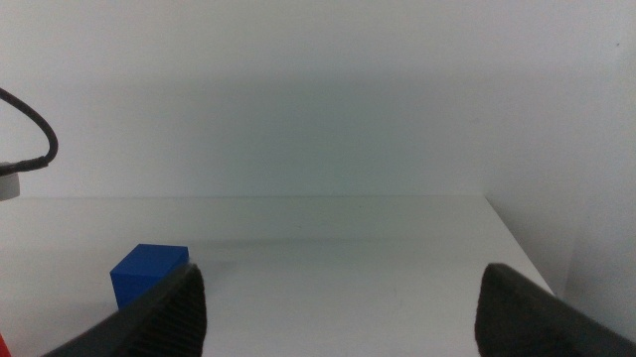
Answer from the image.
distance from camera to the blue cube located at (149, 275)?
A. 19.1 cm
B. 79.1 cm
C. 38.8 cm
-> C.
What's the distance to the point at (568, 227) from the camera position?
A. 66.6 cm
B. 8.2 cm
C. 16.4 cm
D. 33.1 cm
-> A.
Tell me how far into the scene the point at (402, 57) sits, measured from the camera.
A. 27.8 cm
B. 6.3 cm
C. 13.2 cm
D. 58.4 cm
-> D.
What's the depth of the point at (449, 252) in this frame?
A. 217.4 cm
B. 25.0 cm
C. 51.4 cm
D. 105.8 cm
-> C.
